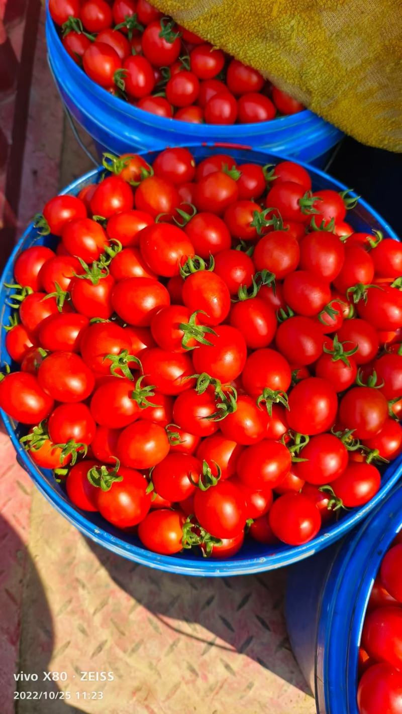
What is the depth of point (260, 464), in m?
0.462
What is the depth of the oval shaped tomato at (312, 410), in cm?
47.1
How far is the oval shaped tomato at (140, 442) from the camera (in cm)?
46.7
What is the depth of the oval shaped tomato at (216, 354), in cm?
45.9
